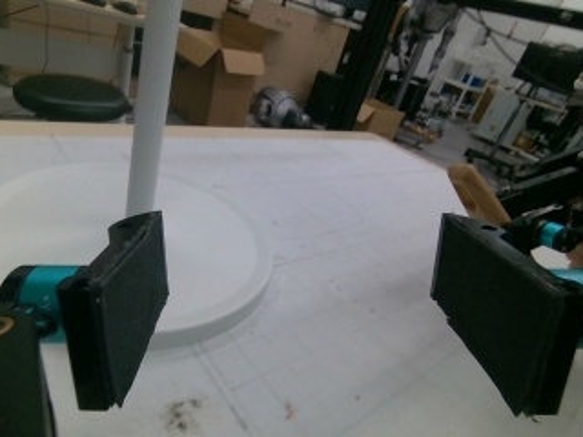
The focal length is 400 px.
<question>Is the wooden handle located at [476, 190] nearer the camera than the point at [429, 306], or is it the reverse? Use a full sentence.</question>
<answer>Weighing the wooden handle located at [476, 190] against the point at [429, 306] for camera distance, the nearer is the wooden handle located at [476, 190].</answer>
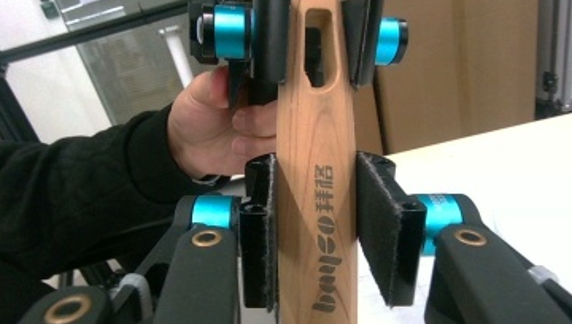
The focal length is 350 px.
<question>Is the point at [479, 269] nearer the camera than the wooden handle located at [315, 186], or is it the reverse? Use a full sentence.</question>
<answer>Weighing the point at [479, 269] against the wooden handle located at [315, 186] for camera distance, the nearer is the point at [479, 269].</answer>
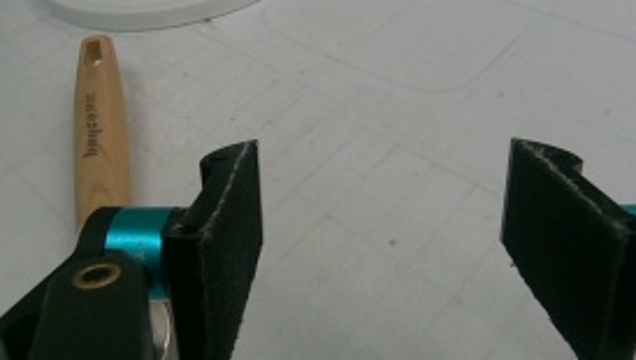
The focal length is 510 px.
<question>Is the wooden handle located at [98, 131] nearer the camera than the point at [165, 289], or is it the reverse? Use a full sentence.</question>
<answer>Weighing the wooden handle located at [98, 131] against the point at [165, 289] for camera distance, the nearer is the point at [165, 289].</answer>
